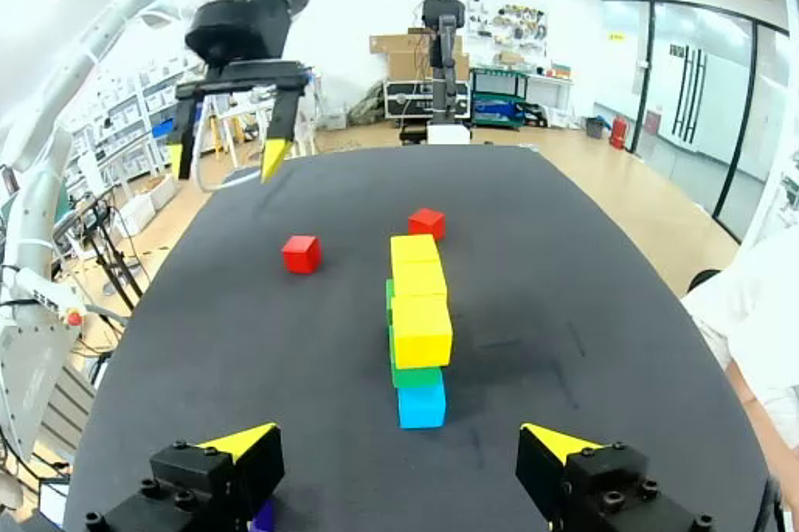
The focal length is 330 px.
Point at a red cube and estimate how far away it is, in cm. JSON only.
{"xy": [427, 221], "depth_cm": 35.7}
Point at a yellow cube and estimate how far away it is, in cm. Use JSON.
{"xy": [421, 318], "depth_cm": 17.4}
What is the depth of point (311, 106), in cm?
284.3
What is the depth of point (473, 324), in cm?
28.5
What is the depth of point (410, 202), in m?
0.441
